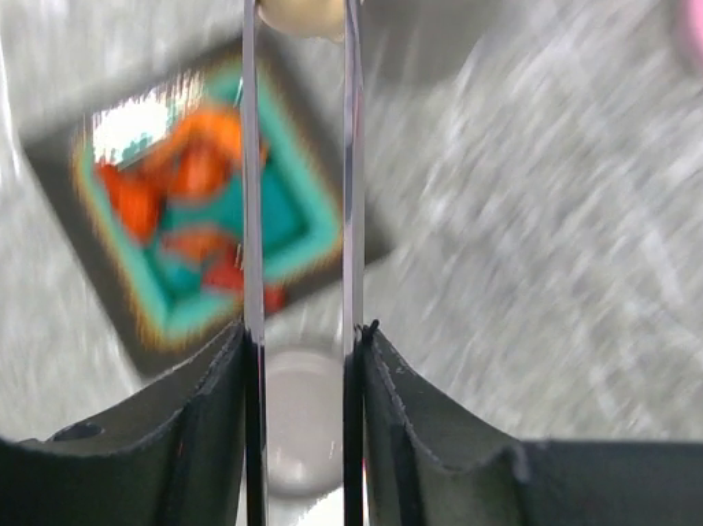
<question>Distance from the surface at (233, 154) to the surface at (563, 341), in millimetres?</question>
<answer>287 mm</answer>
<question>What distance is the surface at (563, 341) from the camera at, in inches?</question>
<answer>16.4 in</answer>
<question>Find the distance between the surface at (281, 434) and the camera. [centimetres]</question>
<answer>39.6 cm</answer>
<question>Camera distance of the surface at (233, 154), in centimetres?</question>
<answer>39.0 cm</answer>
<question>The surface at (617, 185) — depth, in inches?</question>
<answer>16.7 in</answer>
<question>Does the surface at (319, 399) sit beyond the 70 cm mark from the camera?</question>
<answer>Nope</answer>
